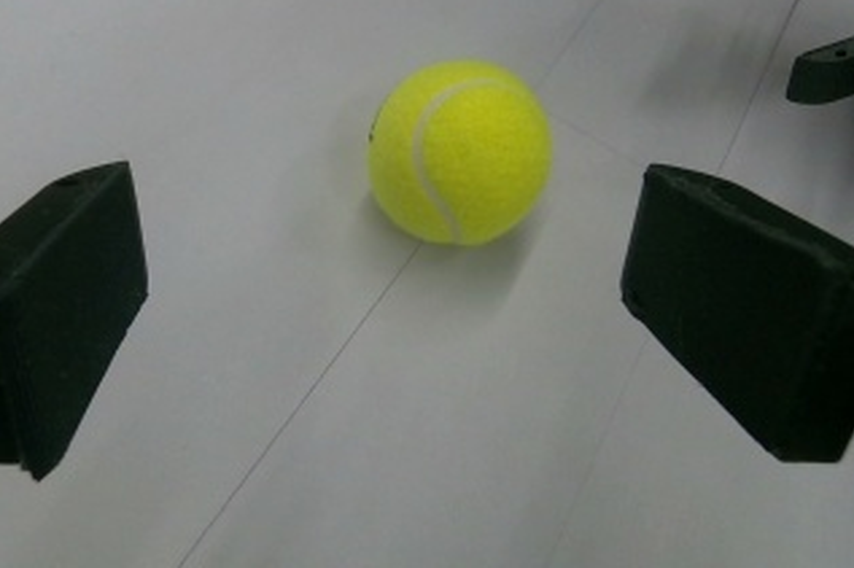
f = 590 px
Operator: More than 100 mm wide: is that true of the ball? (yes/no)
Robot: no
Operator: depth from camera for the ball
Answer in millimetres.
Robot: 185 mm
